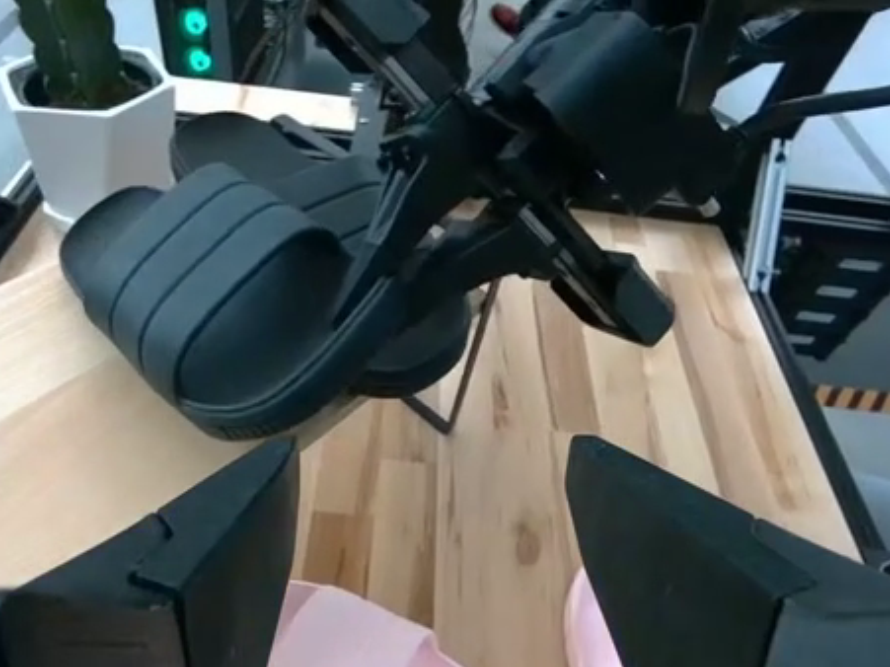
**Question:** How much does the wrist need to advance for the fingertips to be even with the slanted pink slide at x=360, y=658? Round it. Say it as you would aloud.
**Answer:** eighteen centimetres

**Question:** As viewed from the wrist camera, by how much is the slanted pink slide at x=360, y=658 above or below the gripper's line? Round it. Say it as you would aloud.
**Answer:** down twenty-two centimetres

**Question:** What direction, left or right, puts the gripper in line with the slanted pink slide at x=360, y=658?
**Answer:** left

